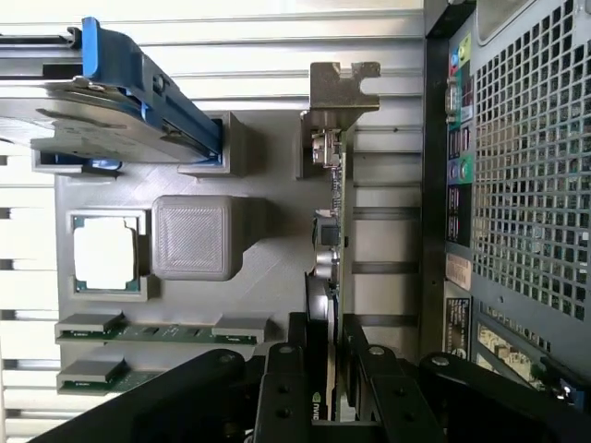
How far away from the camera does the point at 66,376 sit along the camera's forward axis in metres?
0.250

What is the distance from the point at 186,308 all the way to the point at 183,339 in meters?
0.027

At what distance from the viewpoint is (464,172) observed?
0.716 ft

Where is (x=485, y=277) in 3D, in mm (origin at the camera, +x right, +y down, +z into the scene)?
(99, 27, 188)

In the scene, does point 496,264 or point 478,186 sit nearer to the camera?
point 496,264

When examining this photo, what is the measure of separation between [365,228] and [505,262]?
107 mm

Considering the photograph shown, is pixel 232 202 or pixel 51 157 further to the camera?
pixel 51 157

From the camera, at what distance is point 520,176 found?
157 mm

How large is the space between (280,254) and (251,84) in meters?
0.125

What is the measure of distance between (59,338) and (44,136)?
145 millimetres

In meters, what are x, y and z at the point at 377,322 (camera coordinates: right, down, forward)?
(0.060, 0.071, 0.267)

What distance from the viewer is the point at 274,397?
82 mm

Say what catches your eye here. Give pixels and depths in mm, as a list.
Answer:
- gpu (330,241): 150 mm
- holder (268,277): 263 mm
- processor chip (104,254): 252 mm

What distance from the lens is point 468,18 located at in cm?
20.7

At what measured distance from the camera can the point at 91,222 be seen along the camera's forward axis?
9.97 inches

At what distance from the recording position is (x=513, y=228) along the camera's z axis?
0.163 meters

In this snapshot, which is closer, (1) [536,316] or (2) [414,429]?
(2) [414,429]

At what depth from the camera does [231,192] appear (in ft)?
0.856
